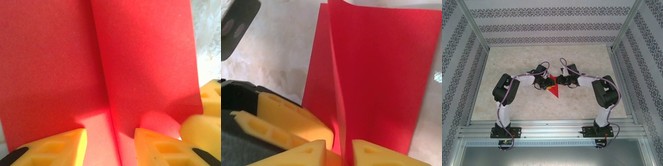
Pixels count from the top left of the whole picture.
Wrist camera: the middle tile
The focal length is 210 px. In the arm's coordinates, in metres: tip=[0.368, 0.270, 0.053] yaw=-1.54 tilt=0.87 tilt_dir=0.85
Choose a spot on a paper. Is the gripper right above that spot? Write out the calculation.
Paper: at (385, 63)
Going straight down, the gripper lands at: (379, 136)
Error right in the image ~ 0.006 m
Error up in the image ~ 0.042 m
Image right, in the arm's axes = (cos(yaw), sin(yaw)) = (cos(-1.54), sin(-1.54)) = (0.031, -1.000)
Image up, in the arm's axes = (-sin(yaw), cos(yaw)) = (1.000, 0.031)
Move = error right * image right + error up * image up = 0.006 * (0.031, -1.000) + 0.042 * (1.000, 0.031) = (0.042, -0.005) m
Goal = tip + move = (0.368, 0.270) + (0.042, -0.005) = (0.410, 0.265) m
Length of the move = sqrt(0.042**2 + (-0.005)**2) = 0.042 m
Lined up (within 0.02 m)? 0.042 >= 0.02, so no
